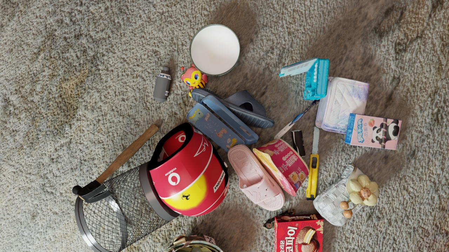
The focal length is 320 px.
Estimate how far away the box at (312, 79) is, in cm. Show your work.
Edge pixels: (278, 73), (329, 73)
Real span parallel to the image plane ≈ 13.5 cm
Span in the image = 329 - 278 = 51 px
Distance from the camera = focal length · real span / span in the image = 320 · 13.5 / 51 = 84.7 cm
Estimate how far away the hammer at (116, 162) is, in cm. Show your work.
Edge pixels: (77, 196), (152, 124)
Real span parallel to the image plane ≈ 30.9 cm
Span in the image = √((152 - 77)² + (196 - 124)²) = 104 px
Distance from the camera = focal length · real span / span in the image = 320 · 30.9 / 104 = 95.1 cm
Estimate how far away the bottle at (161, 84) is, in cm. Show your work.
Edge pixels: (166, 66), (159, 101)
Real span parallel to the image plane ≈ 11.3 cm
Span in the image = √((166 - 159)² + (101 - 66)²) = 36 px
Distance from the camera = focal length · real span / span in the image = 320 · 11.3 / 36 = 100.4 cm
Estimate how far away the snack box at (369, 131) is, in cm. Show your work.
Edge pixels: (346, 128), (398, 136)
Real span parallel to the image plane ≈ 14.8 cm
Span in the image = √((398 - 346)² + (136 - 128)²) = 53 px
Distance from the camera = focal length · real span / span in the image = 320 · 14.8 / 53 = 89.4 cm
